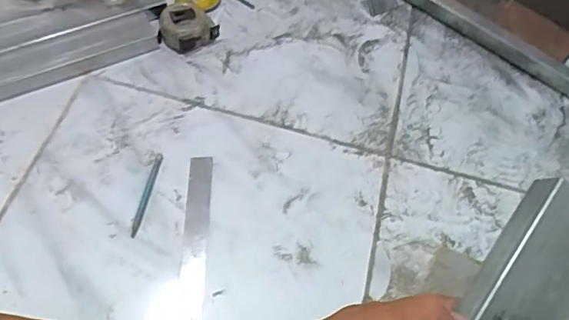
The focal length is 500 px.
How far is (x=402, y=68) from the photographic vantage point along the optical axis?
0.700 m

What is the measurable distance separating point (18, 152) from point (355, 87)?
42.4 cm

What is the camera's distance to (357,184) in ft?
1.950

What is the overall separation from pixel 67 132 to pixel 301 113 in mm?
284

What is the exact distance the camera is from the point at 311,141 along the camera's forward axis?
2.046 ft

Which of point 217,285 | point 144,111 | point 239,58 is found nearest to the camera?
point 217,285

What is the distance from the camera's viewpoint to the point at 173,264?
1.723 feet

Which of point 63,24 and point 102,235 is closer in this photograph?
point 102,235

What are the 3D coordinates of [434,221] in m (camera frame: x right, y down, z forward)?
(0.175, 0.071, 0.581)

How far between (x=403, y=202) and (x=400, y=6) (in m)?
0.334

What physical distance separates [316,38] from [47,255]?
44.8cm

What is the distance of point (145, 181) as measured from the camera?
0.569 meters

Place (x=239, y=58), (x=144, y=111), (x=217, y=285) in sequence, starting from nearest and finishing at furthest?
(x=217, y=285), (x=144, y=111), (x=239, y=58)

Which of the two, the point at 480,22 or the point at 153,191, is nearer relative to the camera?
the point at 153,191

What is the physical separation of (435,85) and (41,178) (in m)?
0.515

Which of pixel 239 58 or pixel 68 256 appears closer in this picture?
pixel 68 256

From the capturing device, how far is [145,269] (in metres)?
0.522

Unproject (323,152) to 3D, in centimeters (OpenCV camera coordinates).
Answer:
(4.8, -0.9, 61.3)

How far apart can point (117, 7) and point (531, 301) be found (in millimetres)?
593

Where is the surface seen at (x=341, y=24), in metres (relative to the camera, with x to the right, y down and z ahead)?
(0.083, -0.200, 0.731)

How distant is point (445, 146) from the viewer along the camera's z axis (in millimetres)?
639

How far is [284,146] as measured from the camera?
0.614 m

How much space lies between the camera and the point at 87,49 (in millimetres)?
628
